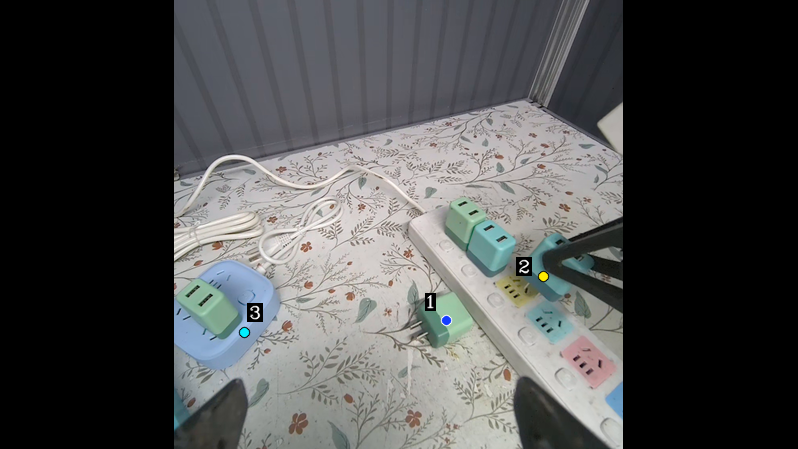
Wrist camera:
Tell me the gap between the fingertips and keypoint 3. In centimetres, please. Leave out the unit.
22.7

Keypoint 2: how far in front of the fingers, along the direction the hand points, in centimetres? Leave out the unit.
14.5

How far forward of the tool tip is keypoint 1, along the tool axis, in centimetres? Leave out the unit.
15.2

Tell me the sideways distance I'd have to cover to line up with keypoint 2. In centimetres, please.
right by 15.4

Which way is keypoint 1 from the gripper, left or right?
right

